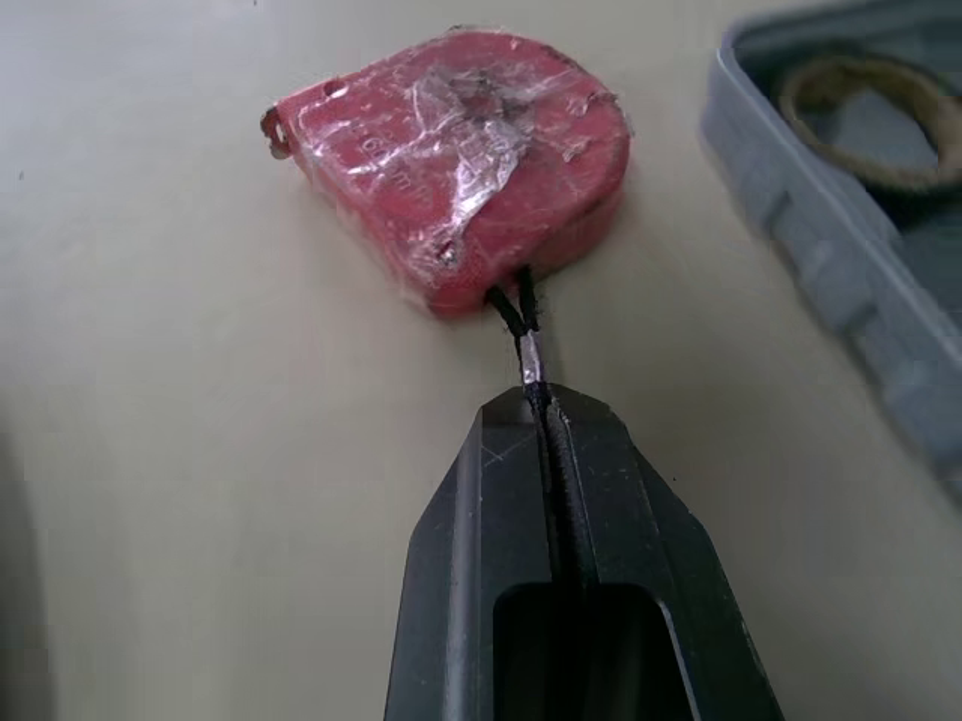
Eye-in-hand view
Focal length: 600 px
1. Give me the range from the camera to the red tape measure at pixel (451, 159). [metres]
Approx. 0.107 metres.
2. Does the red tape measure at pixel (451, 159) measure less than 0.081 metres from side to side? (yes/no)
Yes.
